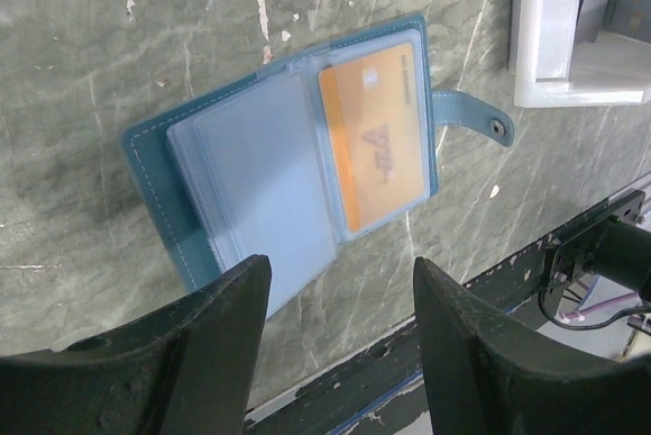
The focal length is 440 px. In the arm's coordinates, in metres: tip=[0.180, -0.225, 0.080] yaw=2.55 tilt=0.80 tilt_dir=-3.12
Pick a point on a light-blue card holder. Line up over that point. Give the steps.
Light-blue card holder: at (281, 165)
Spot straight below the gripper: (275, 211)
Offset right in the picture ≈ 0.005 m
Offset up in the picture ≈ 0.020 m
Picture right, in the arm's axes = (cos(yaw), sin(yaw)) = (cos(2.55), sin(2.55)) = (-0.830, 0.558)
Picture up, in the arm's axes = (-sin(yaw), cos(yaw)) = (-0.558, -0.830)
Move = offset right × picture right + offset up × picture up = 0.005 × (-0.830, 0.558) + 0.020 × (-0.558, -0.830) = (-0.015, -0.014) m
New position = tip + move = (0.180, -0.225) + (-0.015, -0.014) = (0.165, -0.239) m
Distance to move = √((-0.015)² + (-0.014)²) = 0.021 m
Lined up to begin with (within 0.02 m)? 0.021 ≥ 0.02, so no
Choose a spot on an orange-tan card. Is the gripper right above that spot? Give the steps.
Orange-tan card: at (376, 132)
Spot straight below the gripper: (275, 211)
Offset right in the picture ≈ 0.061 m
Offset up in the picture ≈ 0.023 m
Picture right, in the arm's axes = (cos(yaw), sin(yaw)) = (cos(2.55), sin(2.55)) = (-0.830, 0.558)
Picture up, in the arm's axes = (-sin(yaw), cos(yaw)) = (-0.558, -0.830)
Move = offset right × picture right + offset up × picture up = 0.061 × (-0.830, 0.558) + 0.023 × (-0.558, -0.830) = (-0.063, 0.015) m
New position = tip + move = (0.180, -0.225) + (-0.063, 0.015) = (0.117, -0.210) m
Distance to move = √((-0.063)² + 0.015²) = 0.065 m
Lined up (within 0.02 m)? 0.065 ≥ 0.02, so no
